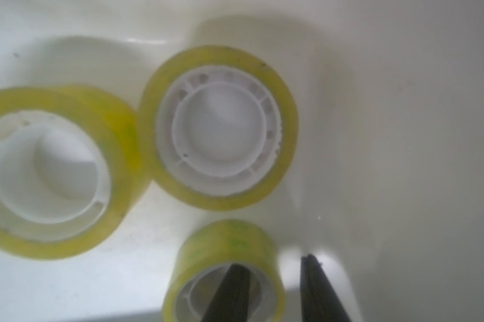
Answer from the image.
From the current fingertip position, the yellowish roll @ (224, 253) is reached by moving 1.7 cm left, 1.9 cm up and 0.9 cm back.
